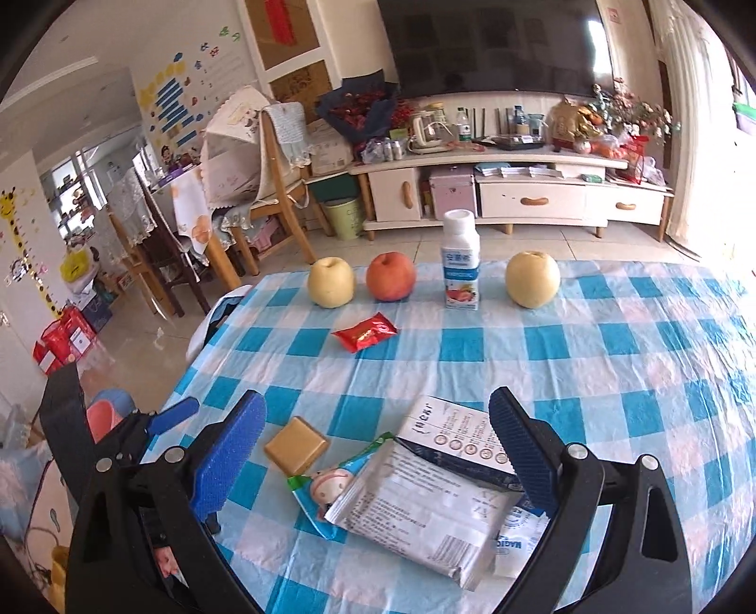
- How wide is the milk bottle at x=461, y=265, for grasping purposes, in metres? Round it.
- Roughly 0.05 metres.
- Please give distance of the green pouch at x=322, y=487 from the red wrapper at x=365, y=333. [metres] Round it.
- They're about 0.20 metres apart.
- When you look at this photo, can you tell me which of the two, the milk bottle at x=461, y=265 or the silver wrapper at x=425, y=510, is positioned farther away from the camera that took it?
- The milk bottle, it's more distant.
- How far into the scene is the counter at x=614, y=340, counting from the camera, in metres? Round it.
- Roughly 0.29 metres from the viewpoint.
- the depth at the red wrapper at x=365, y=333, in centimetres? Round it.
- Estimated at 37 centimetres.
